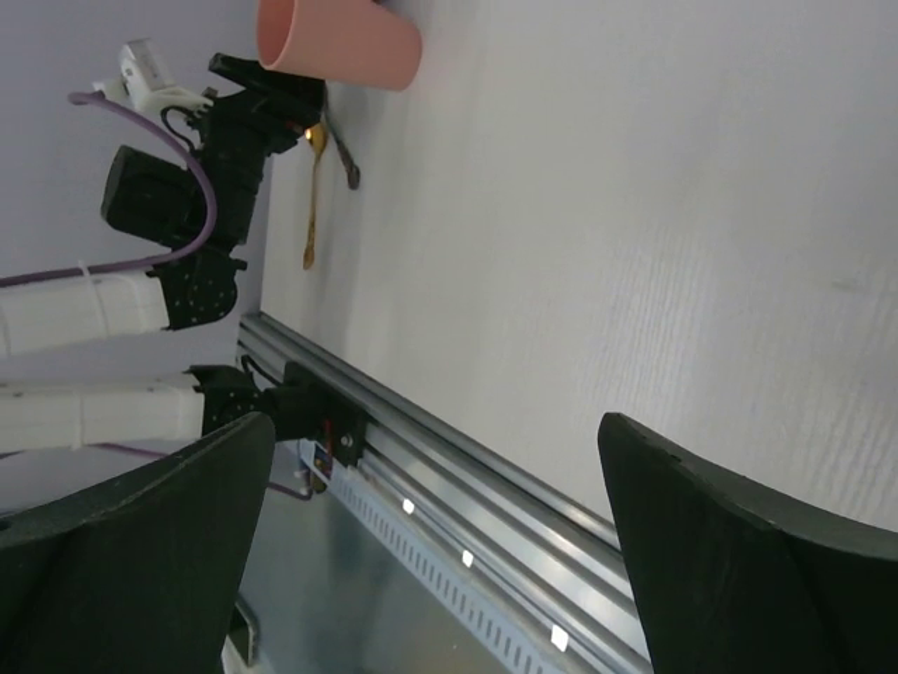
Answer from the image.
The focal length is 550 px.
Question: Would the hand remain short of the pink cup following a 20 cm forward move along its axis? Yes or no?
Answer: yes

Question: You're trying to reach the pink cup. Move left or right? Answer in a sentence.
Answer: For alignment with the pink cup, the direction of travel is left.

